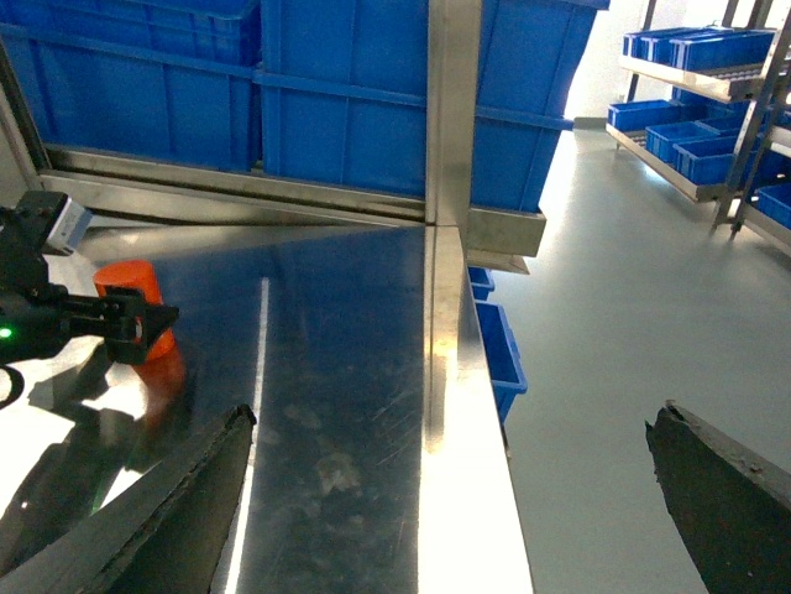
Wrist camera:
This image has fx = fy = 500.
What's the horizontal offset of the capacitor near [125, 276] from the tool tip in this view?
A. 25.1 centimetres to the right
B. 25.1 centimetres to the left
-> B
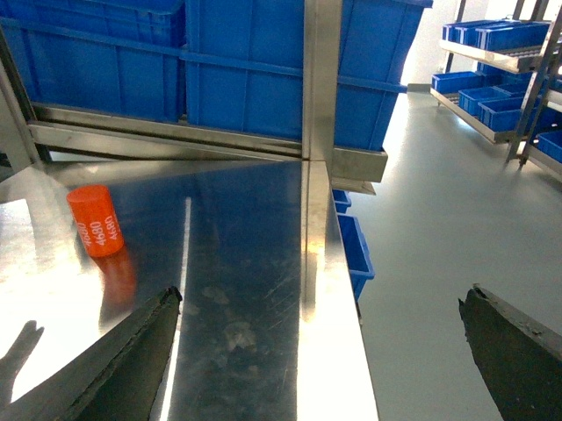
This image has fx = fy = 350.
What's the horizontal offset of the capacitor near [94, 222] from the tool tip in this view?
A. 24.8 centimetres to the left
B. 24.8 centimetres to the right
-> A
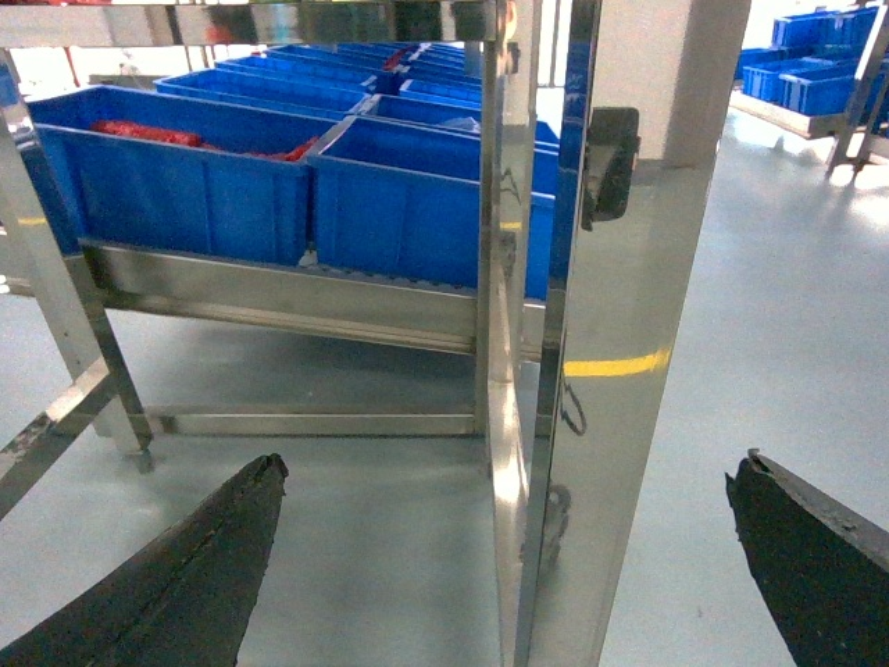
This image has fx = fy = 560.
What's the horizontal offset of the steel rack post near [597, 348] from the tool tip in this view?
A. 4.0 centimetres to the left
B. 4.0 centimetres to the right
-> B
